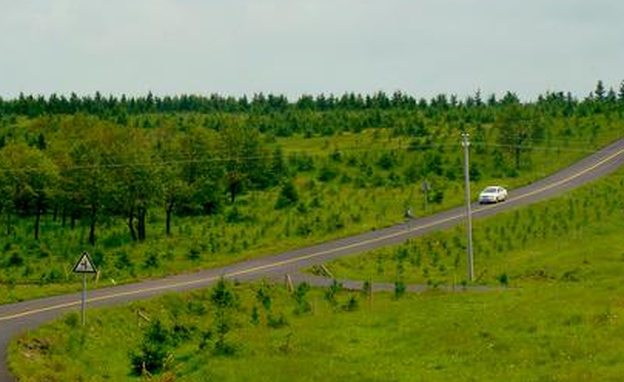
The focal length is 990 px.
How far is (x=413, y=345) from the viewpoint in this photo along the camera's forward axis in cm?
3351

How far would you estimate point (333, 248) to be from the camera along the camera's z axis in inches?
2822

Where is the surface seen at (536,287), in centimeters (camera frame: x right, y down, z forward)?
(992, 428, 4505)

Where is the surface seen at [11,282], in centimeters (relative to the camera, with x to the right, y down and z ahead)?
(-2176, 667, 7027)

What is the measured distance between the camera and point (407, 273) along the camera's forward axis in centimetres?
6002

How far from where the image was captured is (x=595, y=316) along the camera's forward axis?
32753 millimetres

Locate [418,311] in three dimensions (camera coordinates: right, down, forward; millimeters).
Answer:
(4317, 4971, 41216)

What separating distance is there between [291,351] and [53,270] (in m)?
43.1

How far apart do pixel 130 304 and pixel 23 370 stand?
22594mm

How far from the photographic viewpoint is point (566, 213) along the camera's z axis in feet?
250

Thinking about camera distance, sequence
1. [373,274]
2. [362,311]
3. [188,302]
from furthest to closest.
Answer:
[373,274] > [188,302] > [362,311]

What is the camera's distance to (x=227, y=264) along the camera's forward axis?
69039 millimetres

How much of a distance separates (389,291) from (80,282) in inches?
869

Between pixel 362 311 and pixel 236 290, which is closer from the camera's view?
pixel 362 311

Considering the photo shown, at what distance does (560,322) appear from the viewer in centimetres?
3303

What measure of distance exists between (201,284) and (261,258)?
42.6 ft

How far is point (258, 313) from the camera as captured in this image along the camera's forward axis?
1921 inches

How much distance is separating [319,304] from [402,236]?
25.9m

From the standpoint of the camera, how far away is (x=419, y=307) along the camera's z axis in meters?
42.5

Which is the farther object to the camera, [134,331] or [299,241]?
[299,241]

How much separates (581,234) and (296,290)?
22.5 metres

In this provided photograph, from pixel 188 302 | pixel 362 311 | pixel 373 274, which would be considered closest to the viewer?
pixel 362 311
